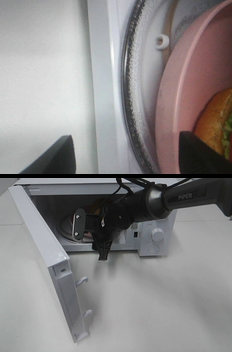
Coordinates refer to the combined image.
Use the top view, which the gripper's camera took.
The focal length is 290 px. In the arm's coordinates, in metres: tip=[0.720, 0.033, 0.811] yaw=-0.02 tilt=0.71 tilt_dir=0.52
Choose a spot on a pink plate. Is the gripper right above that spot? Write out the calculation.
Pink plate: at (186, 101)
Spot straight below the gripper: (44, 138)
Offset right in the image ≈ 0.091 m
Offset up in the image ≈ 0.023 m
Image right, in the arm's axes = (cos(yaw), sin(yaw)) = (cos(-0.02), sin(-0.02)) = (1.000, -0.020)
Image up, in the arm's axes = (-sin(yaw), cos(yaw)) = (0.020, 1.000)
Move = offset right * image right + offset up * image up = 0.091 * (1.000, -0.020) + 0.023 * (0.020, 1.000) = (0.091, 0.021) m
Target = tip + move = (0.720, 0.033) + (0.091, 0.021) = (0.811, 0.054) m
Length of the move = sqrt(0.091^2 + 0.021^2) = 0.093 m
Lined up (within 0.02 m)? 0.093 >= 0.02, so no
